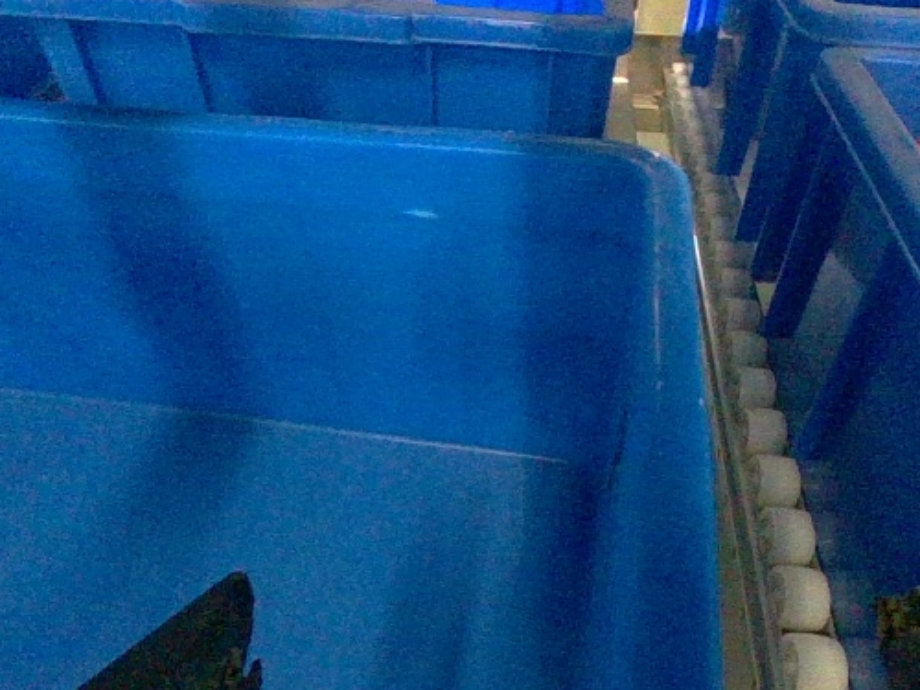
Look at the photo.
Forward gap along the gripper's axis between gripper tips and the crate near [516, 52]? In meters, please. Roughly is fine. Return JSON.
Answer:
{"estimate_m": 0.36}
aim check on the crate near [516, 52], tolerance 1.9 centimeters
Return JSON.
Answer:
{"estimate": false}
